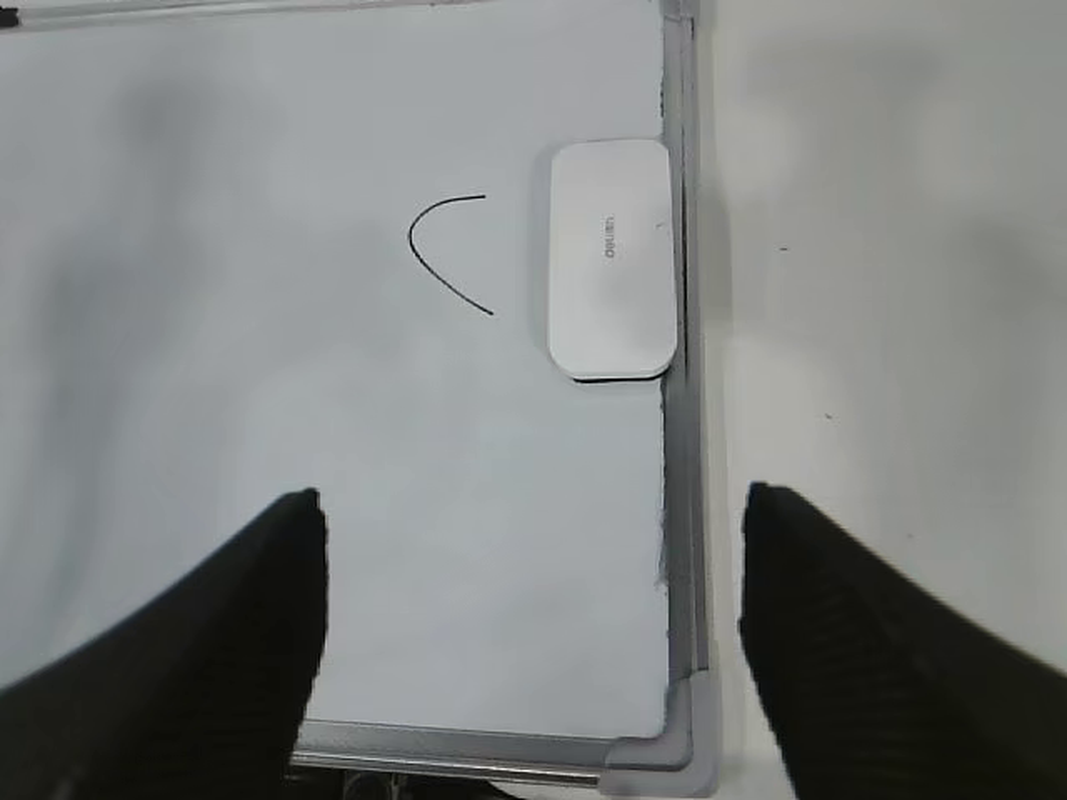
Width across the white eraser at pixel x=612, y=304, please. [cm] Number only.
5.8
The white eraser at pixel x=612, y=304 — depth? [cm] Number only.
38.6
